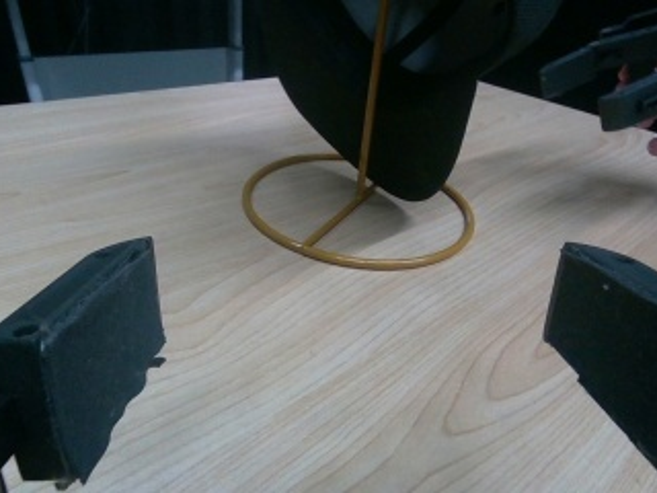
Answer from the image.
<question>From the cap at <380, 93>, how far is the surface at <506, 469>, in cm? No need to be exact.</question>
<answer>approx. 20cm</answer>
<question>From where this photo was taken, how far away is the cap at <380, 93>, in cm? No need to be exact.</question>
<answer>approx. 26cm</answer>
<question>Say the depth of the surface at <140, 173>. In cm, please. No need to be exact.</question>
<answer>approx. 33cm</answer>
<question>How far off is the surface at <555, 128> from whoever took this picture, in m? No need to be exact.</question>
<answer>approx. 0.53m</answer>
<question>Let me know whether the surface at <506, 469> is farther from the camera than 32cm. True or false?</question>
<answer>false</answer>
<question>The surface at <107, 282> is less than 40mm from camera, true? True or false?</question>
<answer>false</answer>
